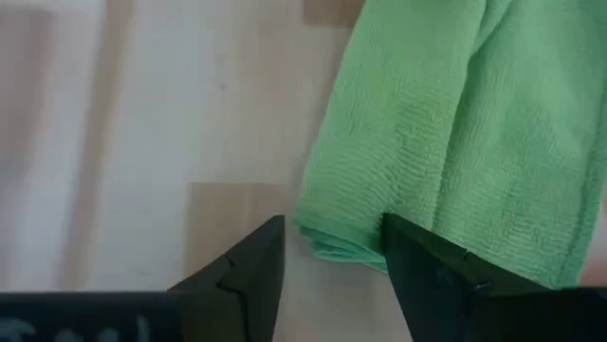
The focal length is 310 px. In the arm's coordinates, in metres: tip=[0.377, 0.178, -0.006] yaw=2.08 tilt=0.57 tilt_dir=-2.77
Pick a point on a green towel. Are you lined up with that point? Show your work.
Green towel: pixel (462, 142)
Where the gripper would land: (331, 224)
Error right in the image ≈ 0.058 m
Error up in the image ≈ 0.034 m
Image right, in the arm's axes = (cos(yaw), sin(yaw)) = (cos(2.08), sin(2.08)) = (-0.487, 0.873)
Image up, in the arm's axes = (-sin(yaw), cos(yaw)) = (-0.873, -0.487)
Move = error right · image right + error up · image up = 0.058 · (-0.487, 0.873) + 0.034 · (-0.873, -0.487) = (-0.058, 0.034) m
Goal = tip + move = (0.377, 0.178) + (-0.058, 0.034) = (0.319, 0.212) m
Distance to move = √((-0.058)² + 0.034²) = 0.067 m
Lined up (within 0.02 m)? 0.067 ≥ 0.02, so no
